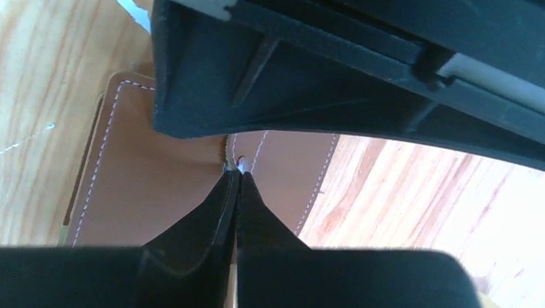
I wonder if the spot at (125, 166) is further away from the camera than the spot at (263, 218).
Yes.
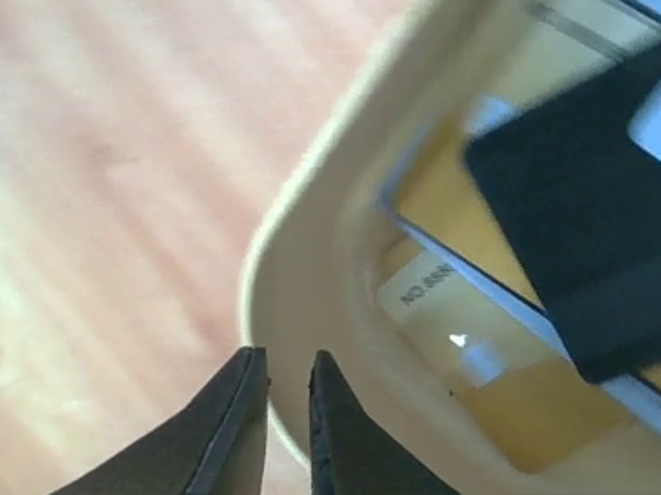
I wonder if the spot at (91, 490) is further away from the camera than the spot at (197, 201).
No.
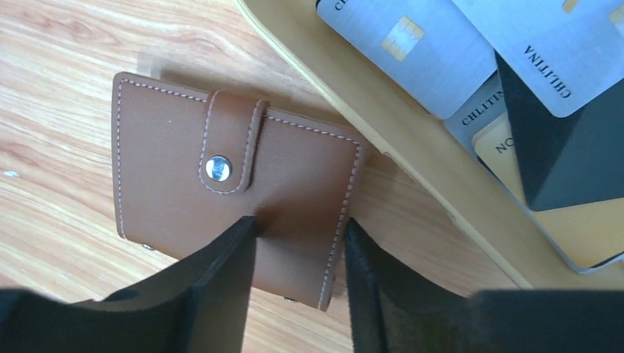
I wonder if the spot at (307, 338) is further away from the camera than the spot at (253, 191).
Yes.
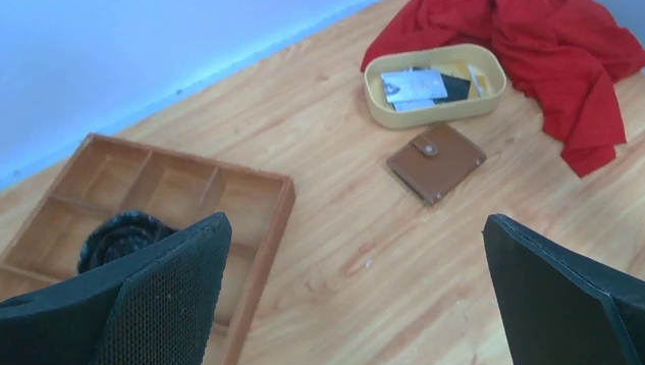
I wonder if the spot at (431, 294) is further away from the camera than the spot at (502, 301).
Yes.
